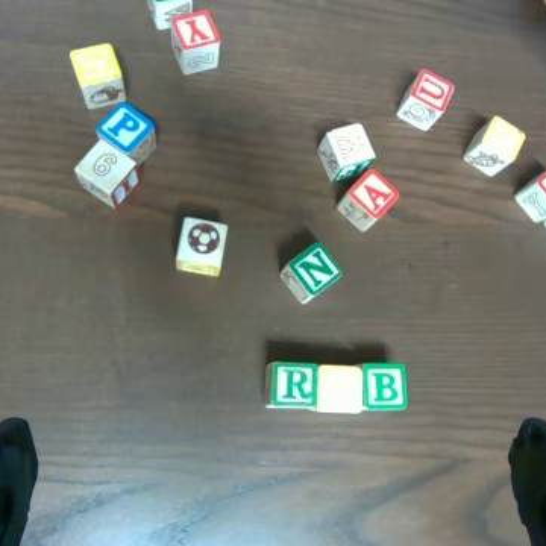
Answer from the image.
**Question:** Teleop here, how wide is the red-faced cube at x=372, y=196 so I can set the jaws (mm)?
**Answer:** About 40 mm, judging by the image.

**Question:** Where along the depth axis is the red-faced cube at x=372, y=196, counting from the camera (mm)?
**Answer:** That's 357 mm.

**Question:** Let me know the depth of the block at x=94, y=59. Answer in mm.
**Answer:** About 347 mm.

